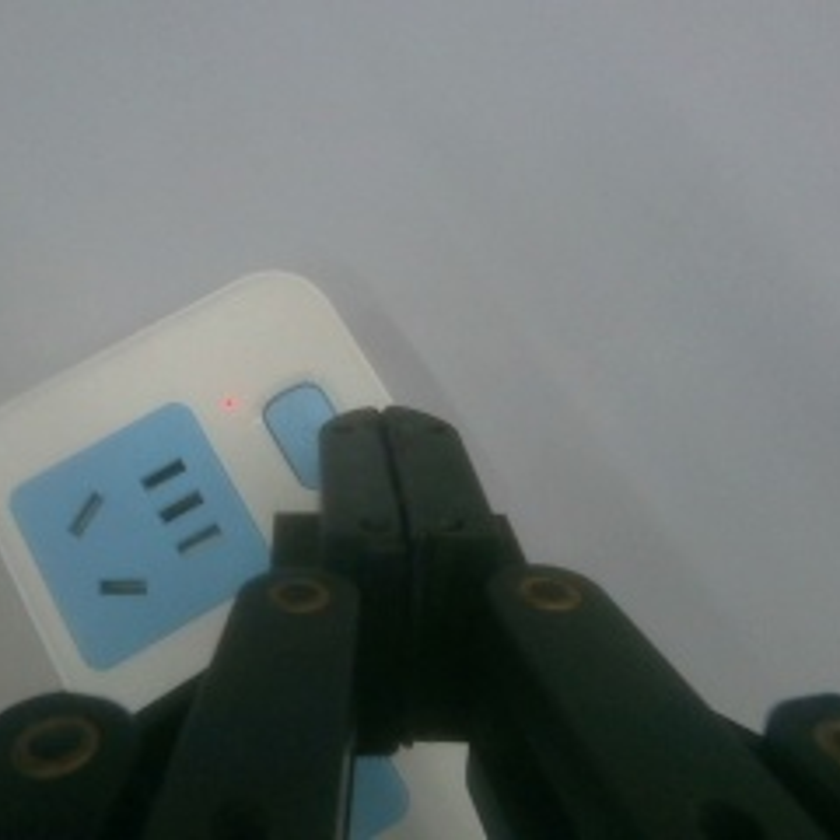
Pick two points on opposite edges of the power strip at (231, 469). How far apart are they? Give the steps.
Real span ≈ 7.0 cm
Opposite edges: (19, 584), (382, 389)
Apparent span = sqrt((382 - 19)^2 + (584 - 389)^2) = 412 px
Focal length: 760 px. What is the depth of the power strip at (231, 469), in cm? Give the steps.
Distance from the camera = focal length * real span / apparent span = 760 * 7.0 / 412 = 12.9 cm
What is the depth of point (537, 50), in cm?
18.8
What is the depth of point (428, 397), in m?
0.17
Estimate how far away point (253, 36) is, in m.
0.19
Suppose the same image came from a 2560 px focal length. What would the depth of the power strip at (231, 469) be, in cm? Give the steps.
Distance from the camera = focal length * real span / apparent span = 2560 * 7.0 / 412 = 43.5 cm
